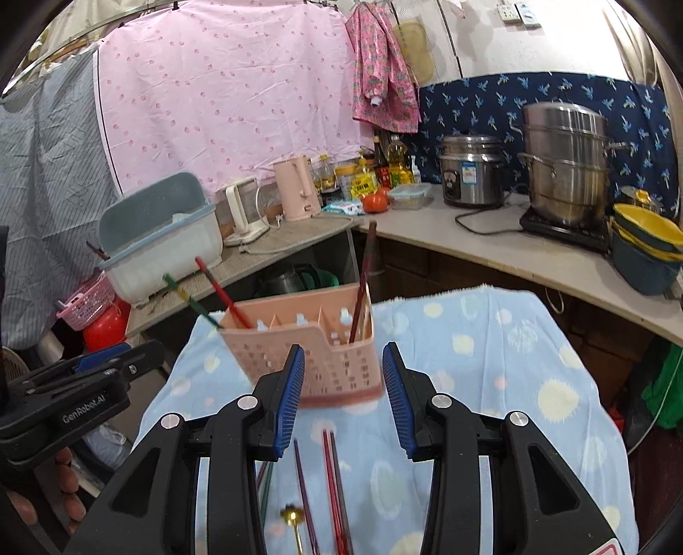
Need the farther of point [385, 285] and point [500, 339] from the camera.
point [385, 285]
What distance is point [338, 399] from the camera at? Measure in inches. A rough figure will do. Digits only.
13
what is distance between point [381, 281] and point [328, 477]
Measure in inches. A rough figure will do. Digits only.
36
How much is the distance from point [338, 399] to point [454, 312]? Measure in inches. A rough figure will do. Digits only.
9
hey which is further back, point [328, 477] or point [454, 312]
point [454, 312]
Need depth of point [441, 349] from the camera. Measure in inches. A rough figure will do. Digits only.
15
